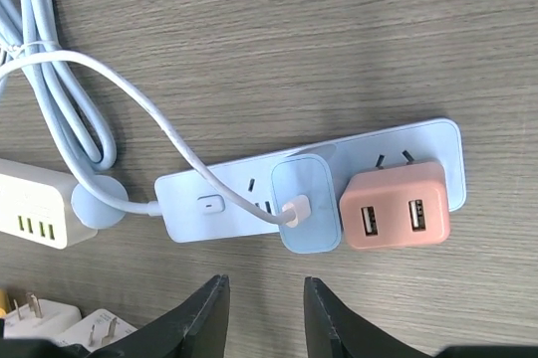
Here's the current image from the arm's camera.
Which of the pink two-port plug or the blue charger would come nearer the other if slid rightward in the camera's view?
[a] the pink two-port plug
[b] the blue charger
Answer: b
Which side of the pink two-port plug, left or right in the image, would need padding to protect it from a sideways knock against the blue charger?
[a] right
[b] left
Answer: b
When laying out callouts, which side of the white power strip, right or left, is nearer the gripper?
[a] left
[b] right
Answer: b
